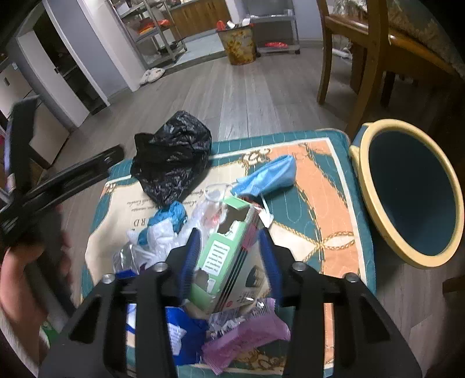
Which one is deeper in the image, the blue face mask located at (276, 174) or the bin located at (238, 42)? the bin
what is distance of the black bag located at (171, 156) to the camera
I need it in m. 0.262 metres
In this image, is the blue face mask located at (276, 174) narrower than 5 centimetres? yes
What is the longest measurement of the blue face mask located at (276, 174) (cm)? 8.5 centimetres
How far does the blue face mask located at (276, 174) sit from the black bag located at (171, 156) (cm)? 15.8 centimetres
